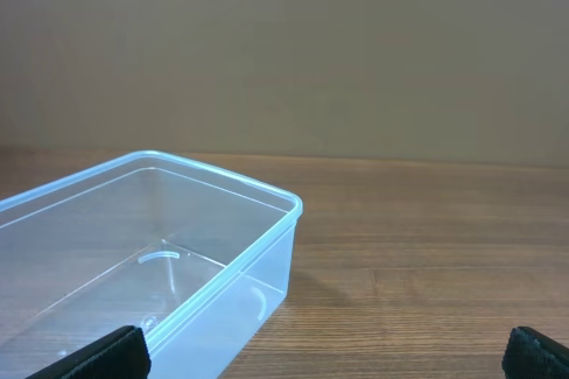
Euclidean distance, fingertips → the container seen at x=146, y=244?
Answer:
~337 mm
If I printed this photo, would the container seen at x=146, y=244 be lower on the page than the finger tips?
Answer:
no
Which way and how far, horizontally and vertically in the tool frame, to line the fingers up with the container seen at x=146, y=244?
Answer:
left: 184 mm / down: 124 mm
